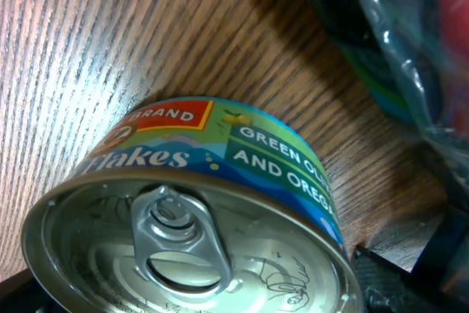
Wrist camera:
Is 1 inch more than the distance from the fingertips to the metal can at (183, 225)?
No
